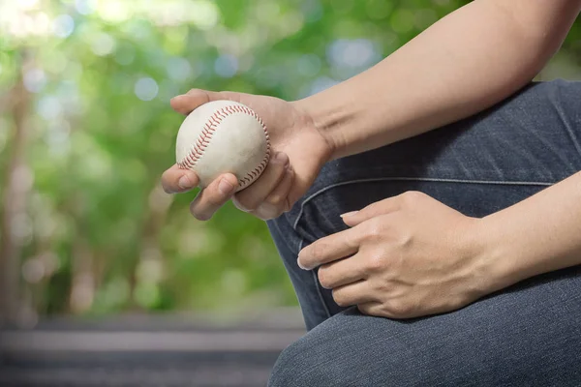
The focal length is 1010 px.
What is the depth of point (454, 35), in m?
0.850
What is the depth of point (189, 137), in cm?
81.0
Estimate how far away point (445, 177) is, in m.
0.816
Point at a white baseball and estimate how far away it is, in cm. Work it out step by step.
Position in the image: (223, 142)
Edges: (177, 136), (269, 148)
Size in pixels = √((269 − 177)² + (148 − 136)²) = 93 px
Physical size ≈ 7.4 cm
Distance = focal length × physical size / size in pixels = 1010 × 7.4 / 93 = 80.4 cm
